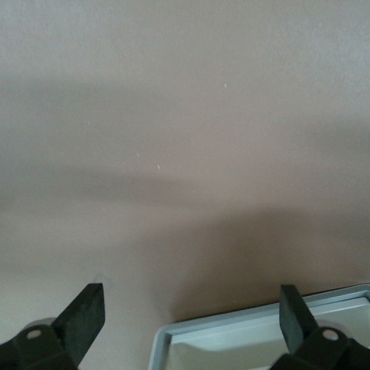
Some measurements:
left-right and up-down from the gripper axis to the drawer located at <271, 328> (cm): right by 8.5 and down by 13.0
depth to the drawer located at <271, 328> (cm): 36.9
